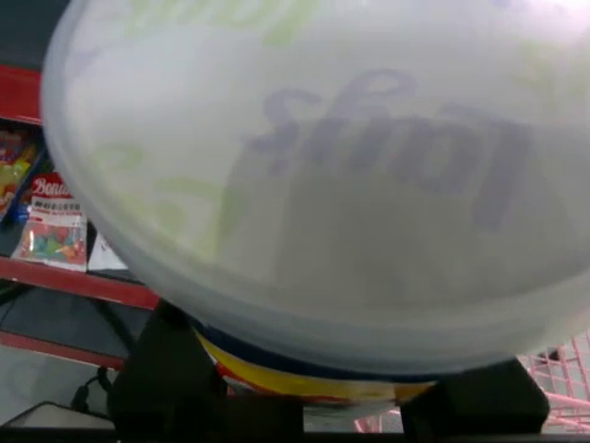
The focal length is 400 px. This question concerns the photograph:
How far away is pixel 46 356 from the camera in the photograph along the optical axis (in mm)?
1023

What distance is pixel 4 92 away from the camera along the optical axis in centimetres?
29.3

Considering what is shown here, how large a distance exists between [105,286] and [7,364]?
0.637 m

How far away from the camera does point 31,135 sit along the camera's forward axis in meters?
0.726

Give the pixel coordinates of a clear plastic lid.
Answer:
(358, 160)

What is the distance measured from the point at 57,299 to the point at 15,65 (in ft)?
2.898

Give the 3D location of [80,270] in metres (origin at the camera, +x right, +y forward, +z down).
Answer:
(-0.353, 0.638, 0.080)

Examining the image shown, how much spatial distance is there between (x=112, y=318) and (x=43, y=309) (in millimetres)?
180

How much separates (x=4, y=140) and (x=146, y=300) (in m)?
0.409

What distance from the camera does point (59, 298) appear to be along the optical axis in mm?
1003

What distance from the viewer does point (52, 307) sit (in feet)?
3.247

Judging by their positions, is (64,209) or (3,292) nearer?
(64,209)

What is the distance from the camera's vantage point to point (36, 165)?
699 mm

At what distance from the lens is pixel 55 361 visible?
3.351 feet

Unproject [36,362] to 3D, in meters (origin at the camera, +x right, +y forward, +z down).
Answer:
(-0.684, 1.017, 0.373)

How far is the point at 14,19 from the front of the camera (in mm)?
312
